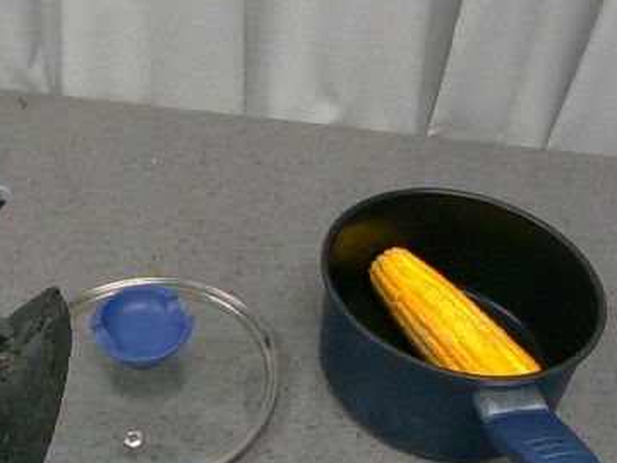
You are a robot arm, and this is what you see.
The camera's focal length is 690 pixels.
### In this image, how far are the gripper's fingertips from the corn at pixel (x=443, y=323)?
Around 0.319 m, I'd say.

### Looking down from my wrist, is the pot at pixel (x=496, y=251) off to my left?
No.

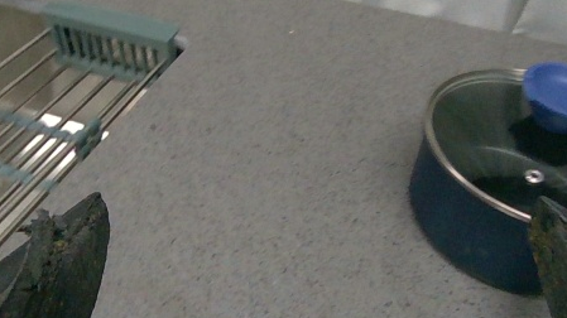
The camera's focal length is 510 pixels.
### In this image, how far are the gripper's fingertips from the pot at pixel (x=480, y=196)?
Around 0.247 m, I'd say.

